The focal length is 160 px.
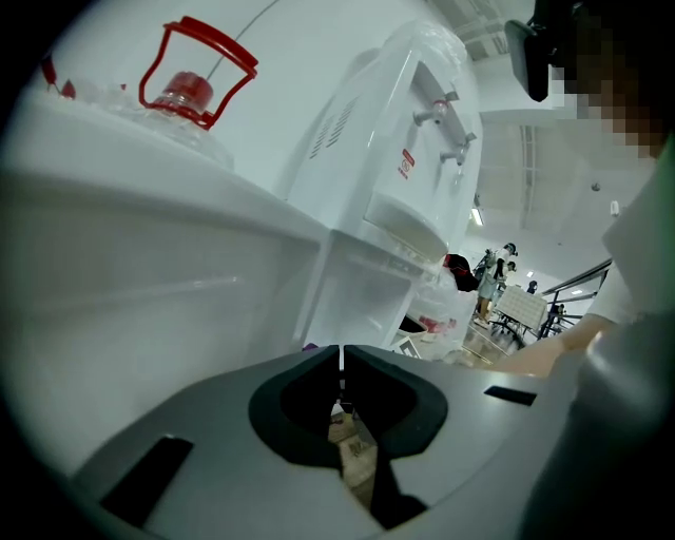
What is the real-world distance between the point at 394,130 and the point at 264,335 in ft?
1.042

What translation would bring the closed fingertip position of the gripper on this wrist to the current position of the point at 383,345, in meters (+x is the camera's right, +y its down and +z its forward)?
(0.109, 0.146, 0.273)

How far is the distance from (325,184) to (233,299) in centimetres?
18.7

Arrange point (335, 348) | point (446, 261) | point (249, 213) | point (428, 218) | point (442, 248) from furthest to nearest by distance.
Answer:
point (446, 261)
point (428, 218)
point (442, 248)
point (335, 348)
point (249, 213)

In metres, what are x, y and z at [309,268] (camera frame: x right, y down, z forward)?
(-0.028, 0.000, 0.156)

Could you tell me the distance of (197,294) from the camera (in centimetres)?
8.2

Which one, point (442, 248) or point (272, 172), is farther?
point (272, 172)

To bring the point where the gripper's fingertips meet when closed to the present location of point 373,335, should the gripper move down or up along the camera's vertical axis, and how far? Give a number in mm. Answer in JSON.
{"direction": "down", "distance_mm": 122}

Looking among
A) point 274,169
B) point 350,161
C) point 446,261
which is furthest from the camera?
point 446,261

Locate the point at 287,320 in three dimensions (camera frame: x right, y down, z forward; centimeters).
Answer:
(-5.4, 5.5, 16.0)

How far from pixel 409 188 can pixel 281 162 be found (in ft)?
0.958

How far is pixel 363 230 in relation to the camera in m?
0.171

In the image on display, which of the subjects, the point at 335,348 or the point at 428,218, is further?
the point at 428,218

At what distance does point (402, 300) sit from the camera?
35.9 cm

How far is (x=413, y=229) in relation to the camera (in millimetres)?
187

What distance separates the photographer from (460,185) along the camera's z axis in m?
0.287

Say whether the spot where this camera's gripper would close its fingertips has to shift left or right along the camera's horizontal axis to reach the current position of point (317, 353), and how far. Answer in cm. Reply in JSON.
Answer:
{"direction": "left", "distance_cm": 2.1}

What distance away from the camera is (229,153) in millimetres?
258

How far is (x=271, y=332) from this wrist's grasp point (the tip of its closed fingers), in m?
0.089

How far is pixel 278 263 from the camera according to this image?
131 mm

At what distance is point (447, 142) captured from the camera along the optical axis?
252 millimetres

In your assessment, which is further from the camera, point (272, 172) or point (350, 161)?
point (272, 172)

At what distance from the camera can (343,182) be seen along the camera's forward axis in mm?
169

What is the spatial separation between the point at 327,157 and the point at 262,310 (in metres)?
0.247

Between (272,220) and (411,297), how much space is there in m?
0.378

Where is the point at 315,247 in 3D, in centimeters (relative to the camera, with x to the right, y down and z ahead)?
(-2.1, -2.1, 14.9)

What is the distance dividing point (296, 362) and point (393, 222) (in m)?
0.170
